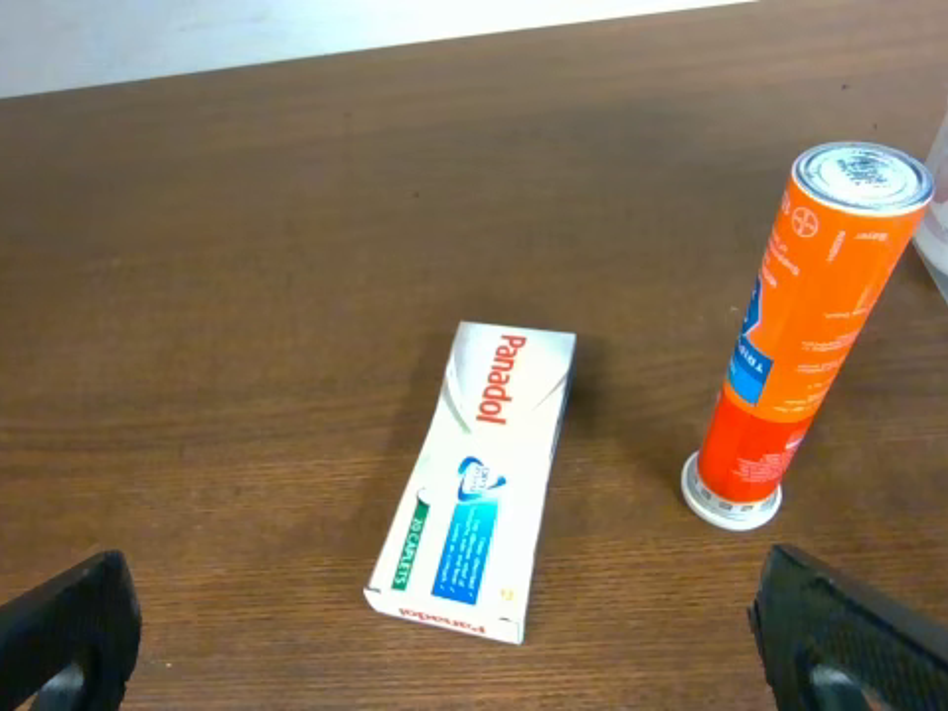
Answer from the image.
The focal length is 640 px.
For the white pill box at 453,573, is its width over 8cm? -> nope
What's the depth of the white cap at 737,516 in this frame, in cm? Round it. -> 23cm
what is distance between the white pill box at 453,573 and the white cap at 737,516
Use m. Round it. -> 0.10m
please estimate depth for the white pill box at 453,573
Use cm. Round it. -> 20cm
